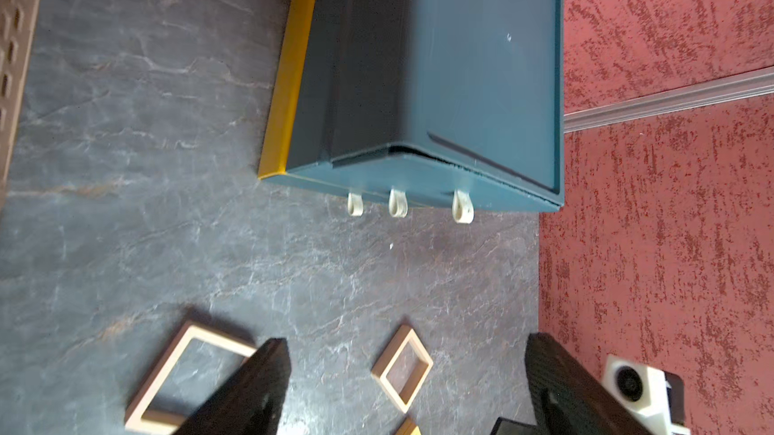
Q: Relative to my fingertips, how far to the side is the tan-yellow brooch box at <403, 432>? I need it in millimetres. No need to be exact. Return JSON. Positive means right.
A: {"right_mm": -6}
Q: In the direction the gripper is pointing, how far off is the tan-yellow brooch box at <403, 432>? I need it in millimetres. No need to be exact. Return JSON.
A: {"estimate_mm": 150}
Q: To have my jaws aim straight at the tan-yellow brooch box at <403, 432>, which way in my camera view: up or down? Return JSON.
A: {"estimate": "down"}
